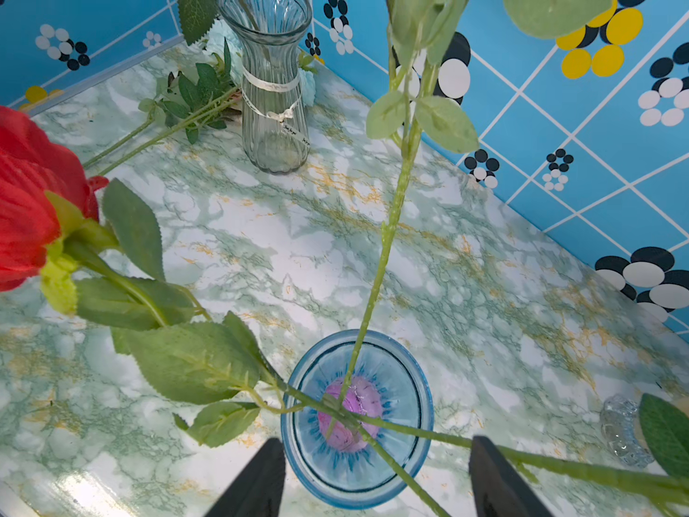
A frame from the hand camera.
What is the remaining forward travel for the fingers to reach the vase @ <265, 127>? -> 41.0 cm
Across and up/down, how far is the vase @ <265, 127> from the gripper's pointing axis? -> Left: 14.8 cm and up: 6.5 cm
